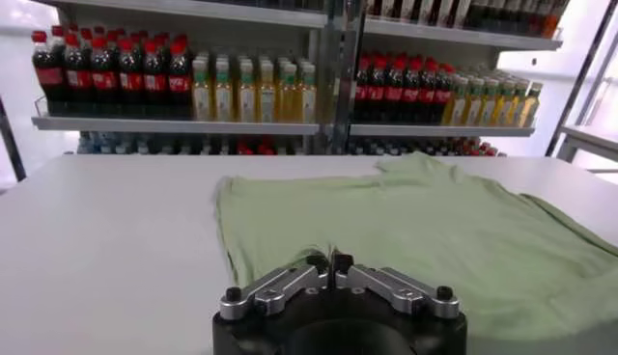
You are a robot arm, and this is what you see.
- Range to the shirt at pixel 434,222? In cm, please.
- Roughly 50.0 centimeters.
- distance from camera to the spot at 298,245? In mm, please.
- 415 millimeters, roughly.
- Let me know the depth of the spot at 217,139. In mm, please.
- Looks like 1285 millimeters.
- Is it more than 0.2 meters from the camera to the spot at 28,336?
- yes
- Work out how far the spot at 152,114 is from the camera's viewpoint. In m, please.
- Close to 1.031 meters.
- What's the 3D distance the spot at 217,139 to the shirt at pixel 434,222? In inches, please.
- Estimated: 39.2 inches.
